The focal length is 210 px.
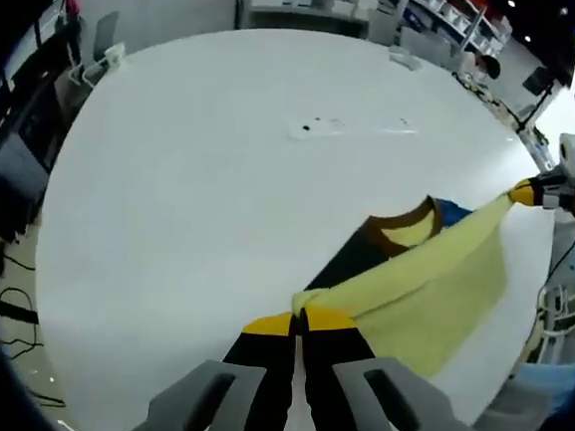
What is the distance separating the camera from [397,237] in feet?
0.731

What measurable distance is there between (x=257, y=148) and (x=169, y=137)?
0.131 meters

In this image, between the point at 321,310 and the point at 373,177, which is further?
the point at 373,177

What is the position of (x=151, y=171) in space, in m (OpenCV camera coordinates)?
(-0.172, -0.054, 0.224)

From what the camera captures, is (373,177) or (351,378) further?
(373,177)

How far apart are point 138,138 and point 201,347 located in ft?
0.953

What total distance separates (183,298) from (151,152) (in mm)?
195

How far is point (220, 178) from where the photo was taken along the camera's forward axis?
0.231 m

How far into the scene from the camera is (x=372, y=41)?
1.220 meters

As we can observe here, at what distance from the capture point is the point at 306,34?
0.541m

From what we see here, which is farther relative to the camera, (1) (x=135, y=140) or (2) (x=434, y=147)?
(2) (x=434, y=147)

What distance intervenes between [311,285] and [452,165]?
36.9 centimetres

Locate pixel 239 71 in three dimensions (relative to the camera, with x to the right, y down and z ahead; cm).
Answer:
(-10.2, -29.2, 34.9)

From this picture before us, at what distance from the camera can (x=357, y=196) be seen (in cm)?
24.5

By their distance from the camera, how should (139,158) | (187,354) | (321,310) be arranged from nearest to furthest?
(321,310)
(187,354)
(139,158)

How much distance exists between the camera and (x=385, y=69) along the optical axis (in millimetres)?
484

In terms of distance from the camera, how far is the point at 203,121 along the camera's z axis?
26.9 centimetres

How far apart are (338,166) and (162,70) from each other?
46.2 cm

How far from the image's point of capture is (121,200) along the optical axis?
201mm

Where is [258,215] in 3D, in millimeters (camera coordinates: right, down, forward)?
(-30, 0, 217)

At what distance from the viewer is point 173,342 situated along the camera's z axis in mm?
149

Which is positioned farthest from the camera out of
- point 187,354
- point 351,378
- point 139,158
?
point 139,158

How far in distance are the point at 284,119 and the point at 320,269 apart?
21.6cm
